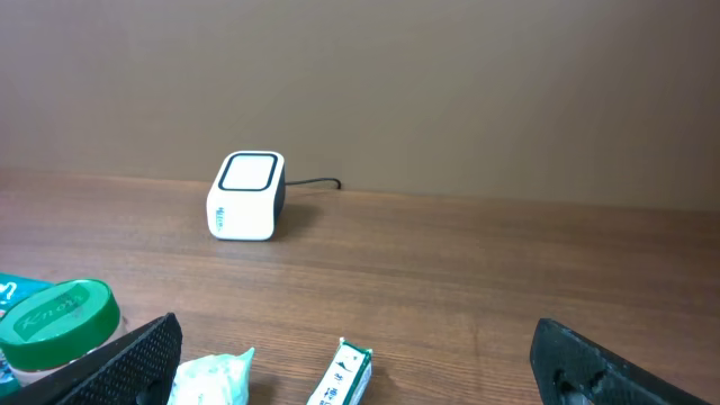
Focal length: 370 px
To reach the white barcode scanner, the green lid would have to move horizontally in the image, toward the right.
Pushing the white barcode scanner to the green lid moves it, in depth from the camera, closer
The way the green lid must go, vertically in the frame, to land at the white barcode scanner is up.
